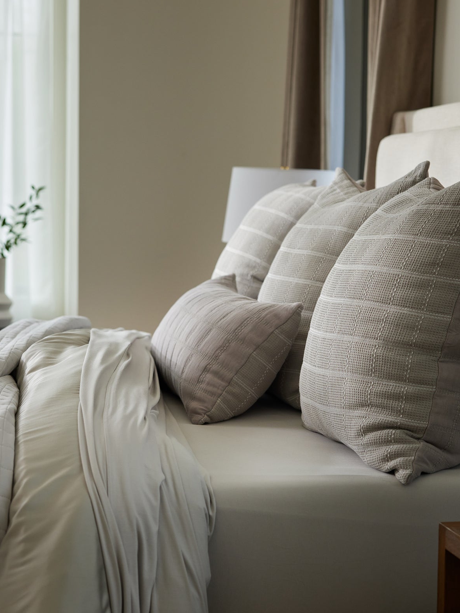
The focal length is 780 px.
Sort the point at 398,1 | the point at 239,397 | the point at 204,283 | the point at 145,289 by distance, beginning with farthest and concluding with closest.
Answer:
the point at 145,289, the point at 398,1, the point at 204,283, the point at 239,397

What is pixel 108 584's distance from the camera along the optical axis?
3.60ft

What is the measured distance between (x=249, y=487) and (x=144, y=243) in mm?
2849

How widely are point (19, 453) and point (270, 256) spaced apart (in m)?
1.15

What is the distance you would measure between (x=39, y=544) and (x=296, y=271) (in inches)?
37.5

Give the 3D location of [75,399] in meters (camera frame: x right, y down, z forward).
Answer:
(-0.30, 0.18, 1.51)

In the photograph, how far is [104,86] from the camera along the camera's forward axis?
3.89 meters

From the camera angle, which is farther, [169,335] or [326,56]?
[326,56]

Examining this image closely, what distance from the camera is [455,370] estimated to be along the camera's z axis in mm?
1306

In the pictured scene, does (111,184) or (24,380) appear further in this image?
(111,184)

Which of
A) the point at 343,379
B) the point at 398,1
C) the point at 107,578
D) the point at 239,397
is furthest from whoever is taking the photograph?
the point at 398,1

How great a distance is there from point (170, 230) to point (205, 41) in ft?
3.19

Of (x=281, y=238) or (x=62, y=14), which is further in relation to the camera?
(x=62, y=14)

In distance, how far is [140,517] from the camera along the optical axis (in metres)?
1.16

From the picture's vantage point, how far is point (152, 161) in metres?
3.97

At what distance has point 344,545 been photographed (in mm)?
1244

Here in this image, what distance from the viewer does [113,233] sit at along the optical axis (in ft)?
13.0

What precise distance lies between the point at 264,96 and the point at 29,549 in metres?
3.28

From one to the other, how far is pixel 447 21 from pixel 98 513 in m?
2.15

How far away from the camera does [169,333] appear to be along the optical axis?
6.38 ft

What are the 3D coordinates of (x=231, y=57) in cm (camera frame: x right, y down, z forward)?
(1, -128, 400)

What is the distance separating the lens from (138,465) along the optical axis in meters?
1.24

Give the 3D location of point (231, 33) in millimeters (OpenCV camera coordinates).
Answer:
(7, -1403, 3990)
